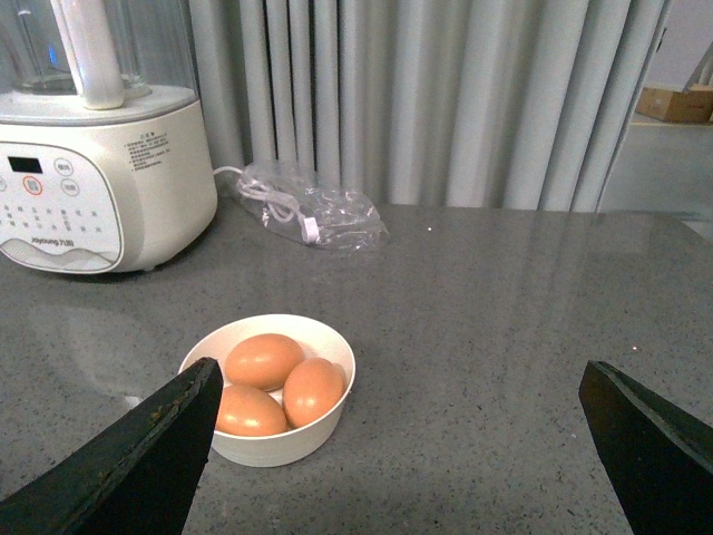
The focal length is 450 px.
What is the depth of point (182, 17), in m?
0.519
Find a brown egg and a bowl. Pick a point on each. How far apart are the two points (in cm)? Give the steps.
Brown egg: pixel (263, 359), depth ~ 31.7 cm
Bowl: pixel (283, 448), depth ~ 26.6 cm
Offset across the image ~ 4.9 cm
Depth offset = 31.7 - 26.6 = 5.1 cm
Distance = sqrt(offset across the image**2 + depth offset**2) = sqrt(4.9**2 + 5.1**2) = 7.1 cm
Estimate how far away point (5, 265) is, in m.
0.506
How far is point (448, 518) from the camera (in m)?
0.258
